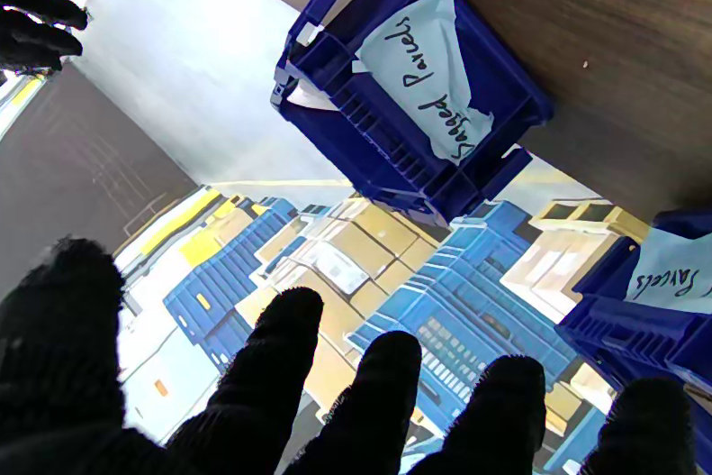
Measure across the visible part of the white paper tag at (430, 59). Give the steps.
Actual size ≈ 11.8 cm
Endpoints: (389, 17), (492, 122)
Apparent size = √((492 − 389)² + (122 − 17)²) = 147 px
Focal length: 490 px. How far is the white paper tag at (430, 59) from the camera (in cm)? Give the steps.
Depth = focal length × actual size / apparent size = 490 × 11.8 / 147 = 39.3 cm
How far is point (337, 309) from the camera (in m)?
0.591
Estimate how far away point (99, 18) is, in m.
0.968
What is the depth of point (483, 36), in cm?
38.9
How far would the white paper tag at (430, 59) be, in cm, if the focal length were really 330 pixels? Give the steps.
Depth = focal length × actual size / apparent size = 330 × 11.8 / 147 = 26.5 cm
